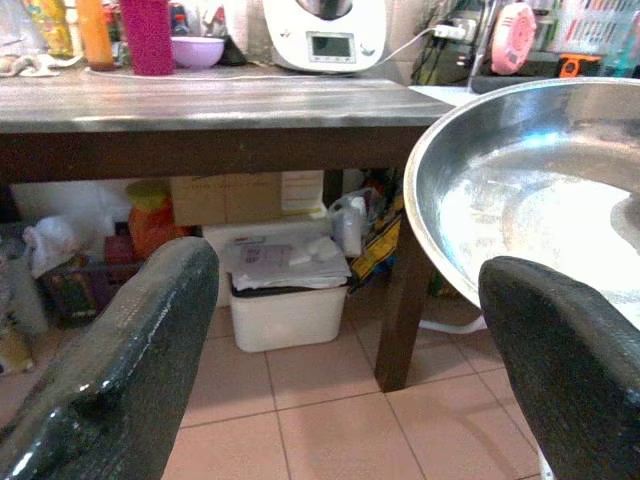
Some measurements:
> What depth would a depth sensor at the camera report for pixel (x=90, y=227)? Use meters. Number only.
1.145
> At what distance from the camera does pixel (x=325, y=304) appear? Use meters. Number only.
1.050
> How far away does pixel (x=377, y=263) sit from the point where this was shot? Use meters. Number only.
1.168
